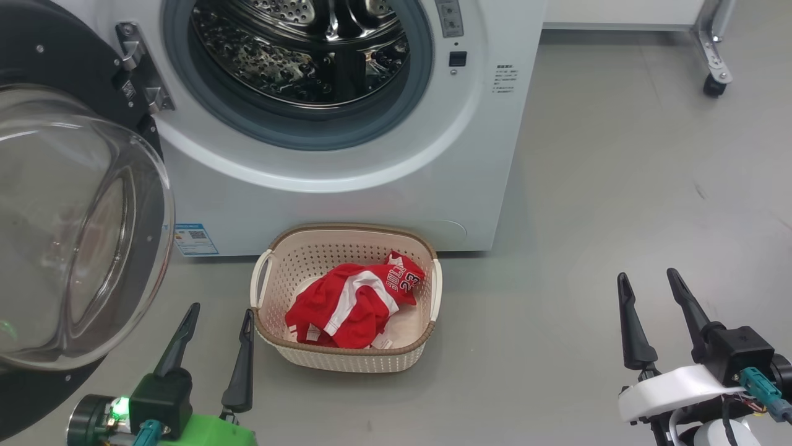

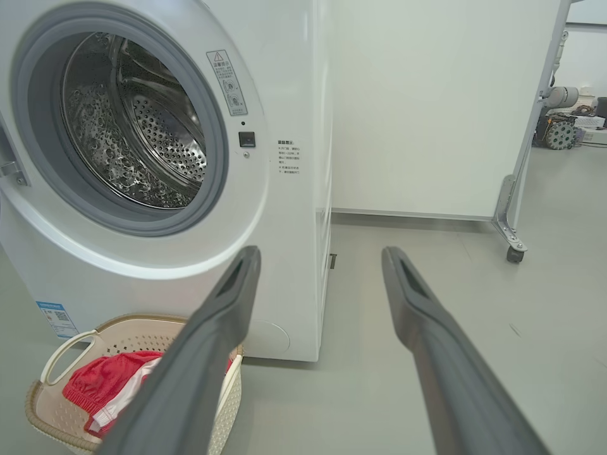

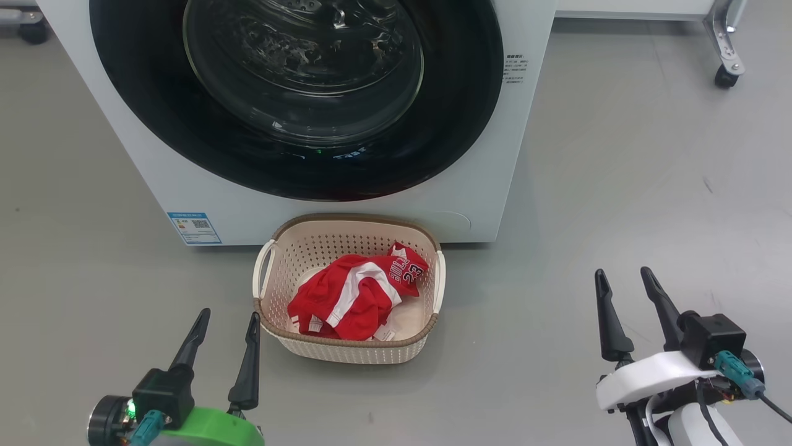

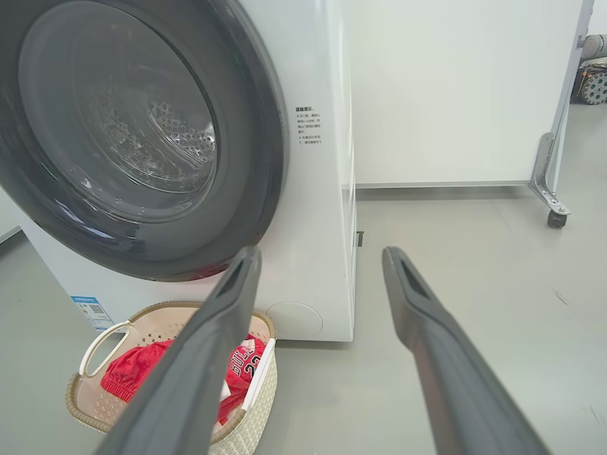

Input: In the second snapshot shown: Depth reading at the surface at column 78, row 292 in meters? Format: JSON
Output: {"estimate_m": 0.582}
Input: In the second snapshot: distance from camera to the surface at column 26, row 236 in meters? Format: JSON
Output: {"estimate_m": 0.536}
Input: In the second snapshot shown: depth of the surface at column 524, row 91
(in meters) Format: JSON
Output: {"estimate_m": 0.868}
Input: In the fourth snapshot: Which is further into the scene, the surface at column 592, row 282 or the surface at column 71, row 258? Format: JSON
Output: {"estimate": "surface at column 592, row 282"}
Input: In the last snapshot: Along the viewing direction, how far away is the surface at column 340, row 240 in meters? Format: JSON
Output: {"estimate_m": 0.467}
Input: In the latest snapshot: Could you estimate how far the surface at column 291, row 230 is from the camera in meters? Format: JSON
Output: {"estimate_m": 0.469}
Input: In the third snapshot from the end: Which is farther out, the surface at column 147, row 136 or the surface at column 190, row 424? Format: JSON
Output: {"estimate": "surface at column 147, row 136"}
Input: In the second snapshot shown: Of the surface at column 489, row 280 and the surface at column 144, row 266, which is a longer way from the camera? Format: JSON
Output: {"estimate": "surface at column 489, row 280"}
